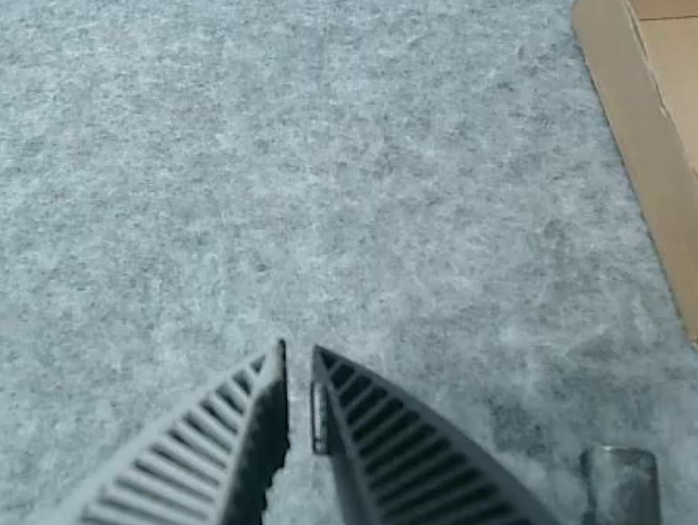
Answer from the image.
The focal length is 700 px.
Measured from the camera, the loose sleeve located at x=623, y=491 is 0.172 metres away.
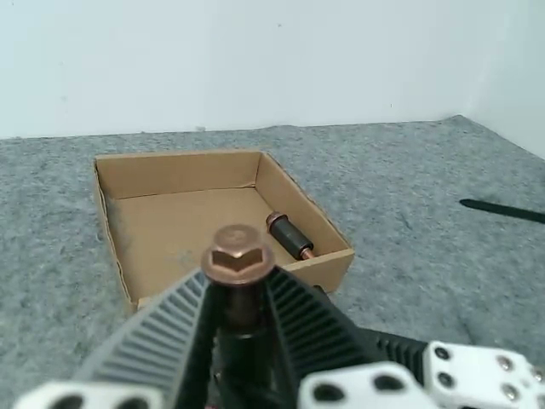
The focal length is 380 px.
Measured from the camera, point x=329, y=66 is 0.538 metres away.
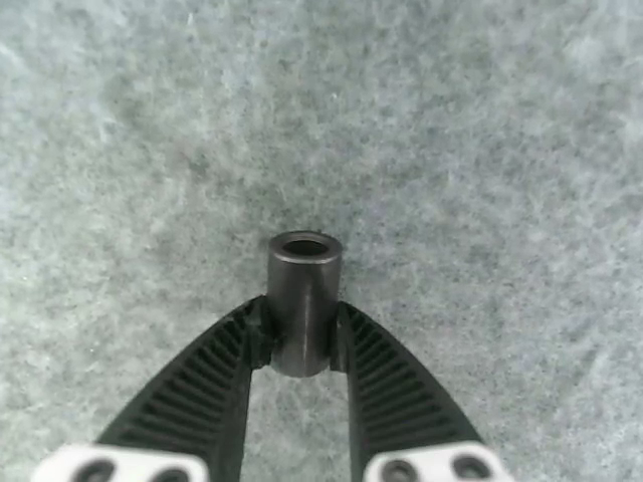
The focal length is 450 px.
Measured from the camera, point x=0, y=167 is 0.132 metres away.
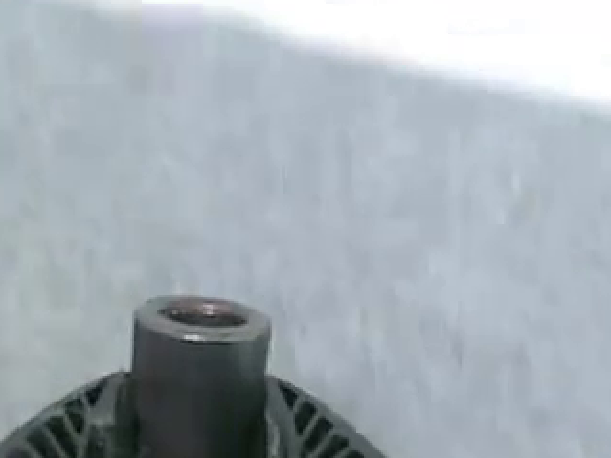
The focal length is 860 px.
Measured from the camera, point x=301, y=10 is 0.385 metres away.
